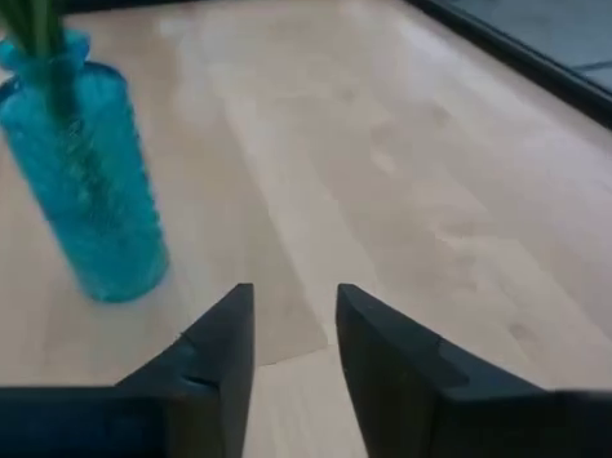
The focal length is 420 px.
the vase at (x=62, y=105) aperture needed	0.049 metres
